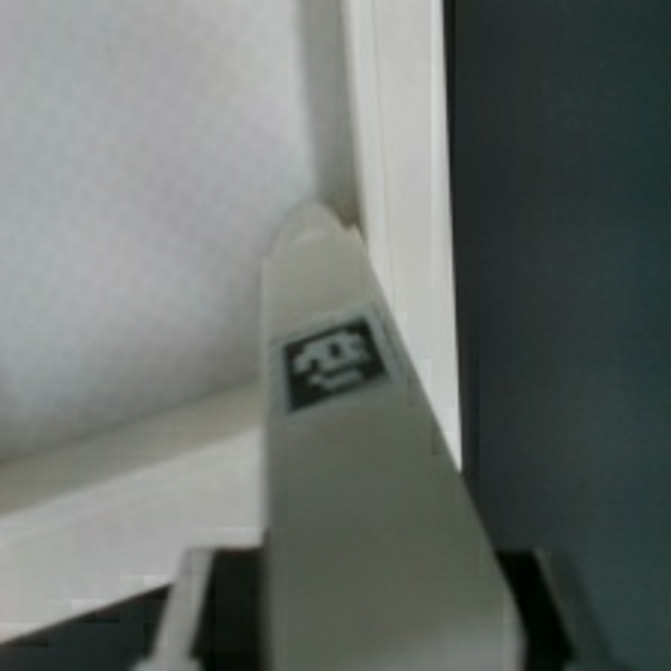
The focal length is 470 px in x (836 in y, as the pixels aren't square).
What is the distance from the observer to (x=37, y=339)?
17.5 centimetres

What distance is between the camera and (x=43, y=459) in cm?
18.0

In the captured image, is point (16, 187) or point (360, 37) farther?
point (16, 187)

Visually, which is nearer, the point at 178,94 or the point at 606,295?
the point at 178,94

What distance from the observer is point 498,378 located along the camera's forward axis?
0.20 meters

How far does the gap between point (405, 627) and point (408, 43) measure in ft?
0.34

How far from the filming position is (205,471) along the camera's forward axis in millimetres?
166

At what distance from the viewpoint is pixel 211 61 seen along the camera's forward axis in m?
0.16

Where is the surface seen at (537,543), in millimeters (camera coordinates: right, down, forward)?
(91, 55, 219)

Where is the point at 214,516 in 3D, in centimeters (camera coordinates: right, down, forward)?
(-4.5, 3.7, 16.9)

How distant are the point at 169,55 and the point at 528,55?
0.423 ft

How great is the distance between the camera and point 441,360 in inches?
6.51

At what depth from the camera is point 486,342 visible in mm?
197

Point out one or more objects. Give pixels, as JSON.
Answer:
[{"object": "leg", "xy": [354, 450]}]

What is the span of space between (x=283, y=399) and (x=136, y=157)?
0.313ft

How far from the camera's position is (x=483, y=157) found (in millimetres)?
182

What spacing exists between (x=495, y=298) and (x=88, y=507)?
0.16 m

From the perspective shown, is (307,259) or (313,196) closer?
(307,259)
